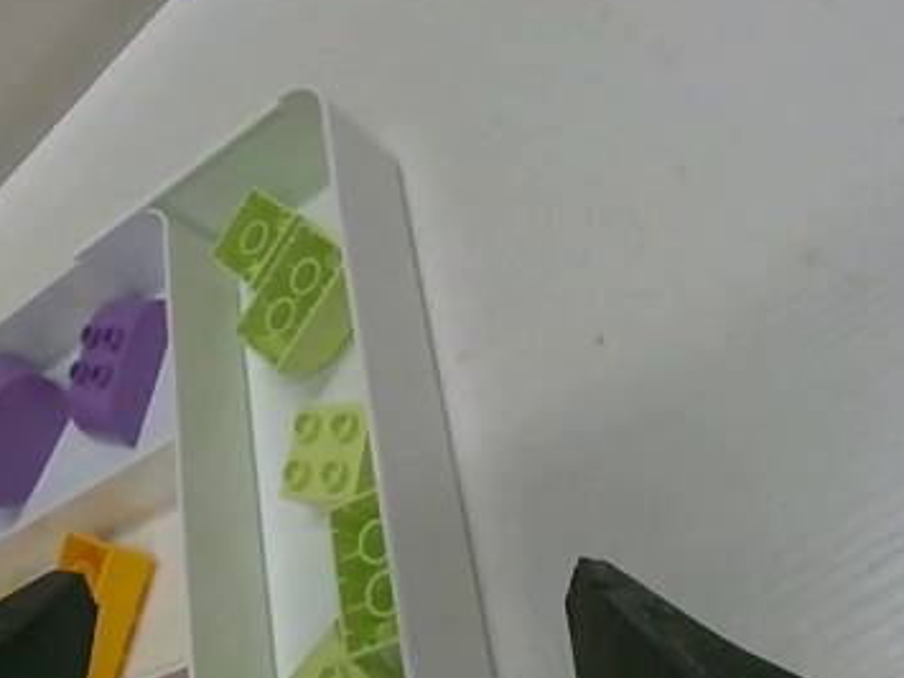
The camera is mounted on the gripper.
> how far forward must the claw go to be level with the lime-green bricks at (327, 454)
Around 0.124 m.
